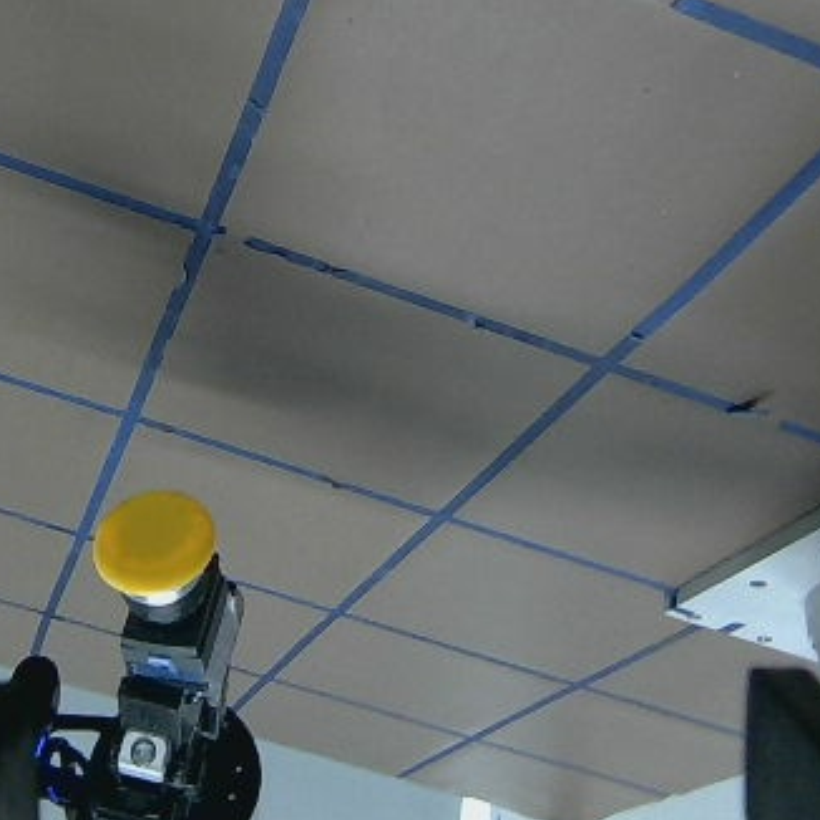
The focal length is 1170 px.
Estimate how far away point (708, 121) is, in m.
0.512
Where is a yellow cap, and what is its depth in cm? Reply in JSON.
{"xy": [154, 542], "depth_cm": 56.1}
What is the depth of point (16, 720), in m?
0.135
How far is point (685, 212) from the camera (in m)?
0.560
